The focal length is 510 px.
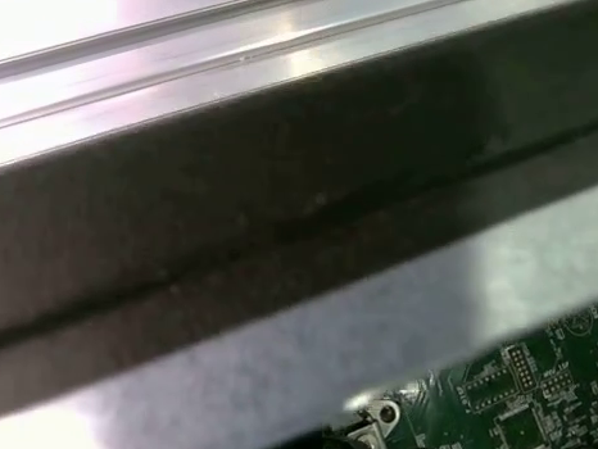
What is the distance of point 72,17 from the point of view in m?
0.193

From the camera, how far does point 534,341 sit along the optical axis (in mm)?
200

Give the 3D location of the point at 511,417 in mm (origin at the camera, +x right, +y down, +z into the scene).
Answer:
(78, 71, 194)

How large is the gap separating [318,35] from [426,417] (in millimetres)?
158

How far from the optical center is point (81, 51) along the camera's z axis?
0.623ft

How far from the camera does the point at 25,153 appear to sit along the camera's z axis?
7.23 inches

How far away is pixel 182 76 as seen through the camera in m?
0.202

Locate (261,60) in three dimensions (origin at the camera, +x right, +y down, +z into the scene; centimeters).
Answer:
(-1.6, -6.8, 21.0)

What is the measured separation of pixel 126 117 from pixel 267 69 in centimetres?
6.1

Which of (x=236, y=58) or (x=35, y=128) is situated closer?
(x=35, y=128)

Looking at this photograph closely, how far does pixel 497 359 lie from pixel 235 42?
16.0 centimetres

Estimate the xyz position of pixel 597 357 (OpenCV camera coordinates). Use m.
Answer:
(0.115, 0.051, 0.205)

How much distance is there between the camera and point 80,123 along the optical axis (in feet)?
0.624

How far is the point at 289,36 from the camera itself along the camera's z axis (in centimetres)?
21.3

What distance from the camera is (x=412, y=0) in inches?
9.04

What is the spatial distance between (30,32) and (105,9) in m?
0.031

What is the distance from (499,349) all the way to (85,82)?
0.616ft

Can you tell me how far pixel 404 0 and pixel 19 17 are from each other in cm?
16.3

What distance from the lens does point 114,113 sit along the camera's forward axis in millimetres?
194
